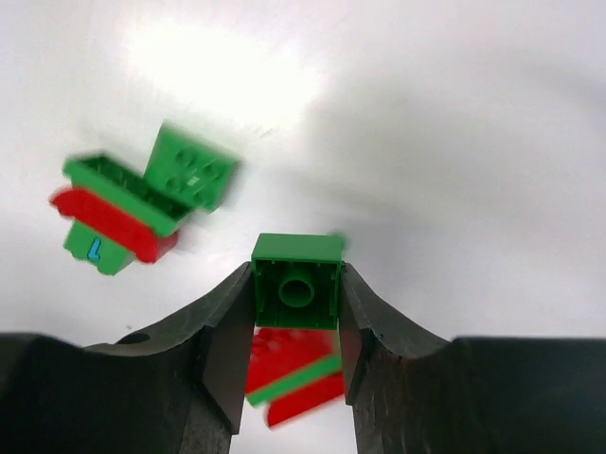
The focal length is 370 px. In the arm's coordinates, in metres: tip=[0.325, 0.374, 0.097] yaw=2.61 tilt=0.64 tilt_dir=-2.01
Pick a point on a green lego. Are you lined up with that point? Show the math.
Green lego: pixel (295, 267)
Where the gripper would land if it went straight down: (296, 271)
Gap right in the picture ~ 0.001 m
Gap up in the picture ~ 0.005 m
Picture right, in the arm's axes = (cos(yaw), sin(yaw)) = (cos(2.61), sin(2.61)) = (-0.862, 0.507)
Picture up, in the arm's axes = (-sin(yaw), cos(yaw)) = (-0.507, -0.862)
Move = gap right * picture right + gap up * picture up = 0.001 * (-0.862, 0.507) + 0.005 * (-0.507, -0.862) = (-0.003, -0.004) m
Goal = tip + move = (0.325, 0.374) + (-0.003, -0.004) = (0.322, 0.370) m
Distance to move = sqrt((-0.003)**2 + (-0.004)**2) = 0.005 m
Lined up (within 0.02 m)? 0.005 < 0.02, so yes
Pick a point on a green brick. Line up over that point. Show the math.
Green brick: pixel (110, 259)
Where the gripper would land if it went straight down: (296, 271)
Gap right in the picture ~ -0.111 m
Gap up in the picture ~ -0.015 m, ignoring height (the point only appears above the landing spot because of the viewpoint)
Picture right, in the arm's axes = (cos(yaw), sin(yaw)) = (cos(2.61), sin(2.61)) = (-0.862, 0.507)
Picture up, in the arm's axes = (-sin(yaw), cos(yaw)) = (-0.507, -0.862)
Move = gap right * picture right + gap up * picture up = -0.111 * (-0.862, 0.507) + (-0.015) * (-0.507, -0.862) = (0.103, -0.043) m
Goal = tip + move = (0.325, 0.374) + (0.103, -0.043) = (0.428, 0.331) m
Distance to move = sqrt(0.103**2 + (-0.043)**2) = 0.112 m
Lined up before the move (within 0.02 m)? 0.112 >= 0.02, so no
